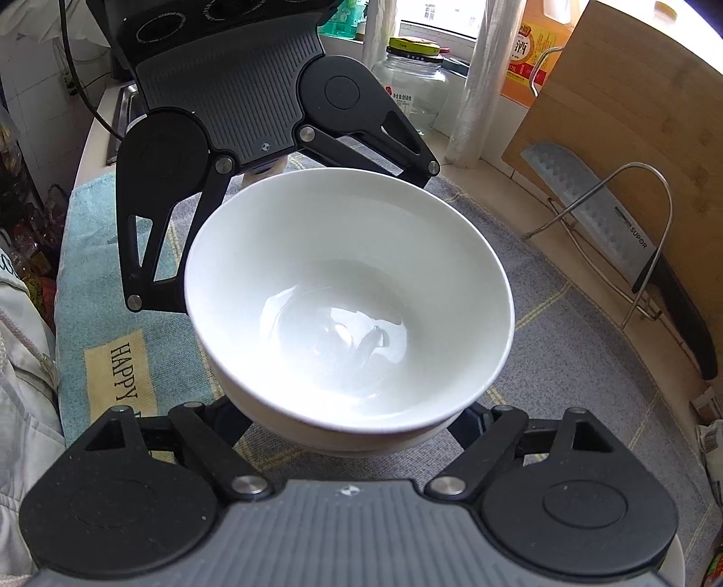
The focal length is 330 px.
[request] how far apart the spot at (325, 472) and the spot at (603, 317)
I need it in mm. A rough figure will do.
[reply] Best guess: 288 millimeters.
[request] The spot at (325, 472): more than 340 millimeters from the lens or not? Return a boolean.
[reply] False
[request] What is the depth value of the spot at (603, 317), in mm? A rough figure will do.
[reply] It's 262 millimeters away.
[request] So how far away from us is the spot at (277, 384) in this picture, in mm? A rough figure will do.
[reply] 116 millimeters.
